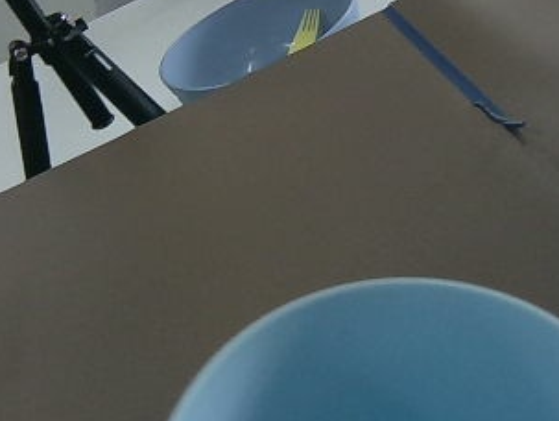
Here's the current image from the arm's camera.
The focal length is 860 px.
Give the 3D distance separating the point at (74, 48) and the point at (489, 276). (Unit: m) 0.447 meters
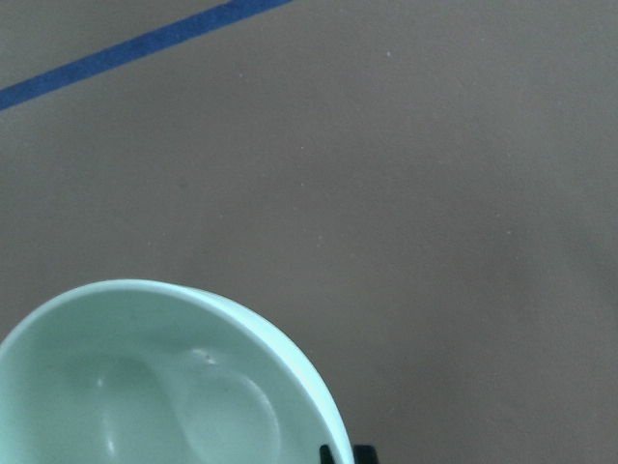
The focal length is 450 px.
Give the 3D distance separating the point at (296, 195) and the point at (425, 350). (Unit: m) 0.082 meters
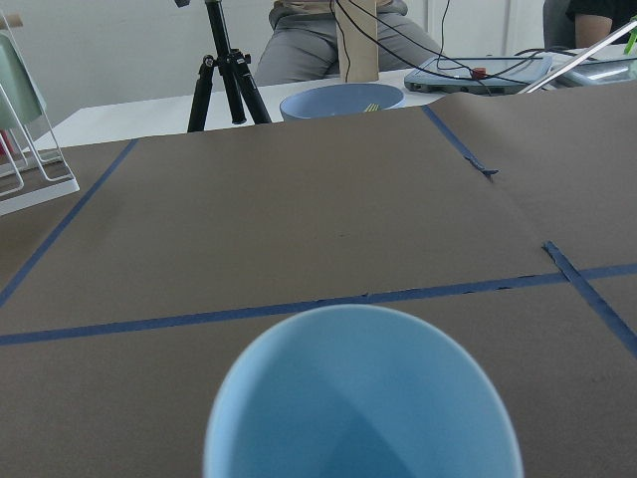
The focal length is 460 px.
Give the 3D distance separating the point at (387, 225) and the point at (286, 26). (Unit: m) 1.299 meters
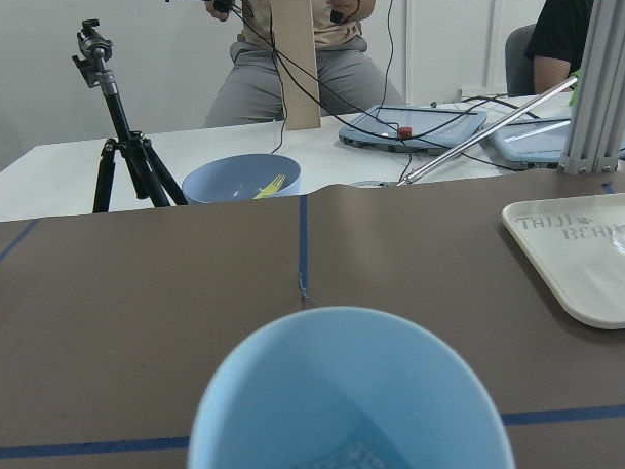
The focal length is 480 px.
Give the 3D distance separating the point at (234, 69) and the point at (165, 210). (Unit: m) 1.008 meters
